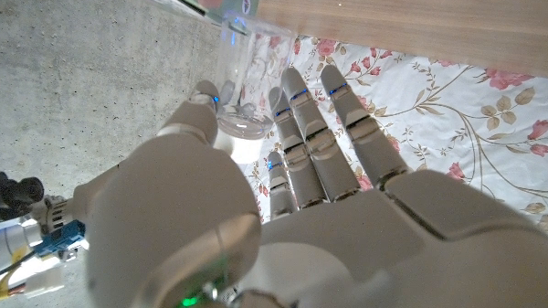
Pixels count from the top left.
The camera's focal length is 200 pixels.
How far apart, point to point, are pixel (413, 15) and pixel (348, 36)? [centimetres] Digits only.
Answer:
20.5
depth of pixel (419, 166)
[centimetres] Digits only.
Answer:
43.7
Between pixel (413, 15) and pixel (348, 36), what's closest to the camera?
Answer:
pixel (413, 15)
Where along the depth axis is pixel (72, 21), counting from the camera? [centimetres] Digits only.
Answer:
53.4
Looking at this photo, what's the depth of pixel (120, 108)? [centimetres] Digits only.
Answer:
67.3
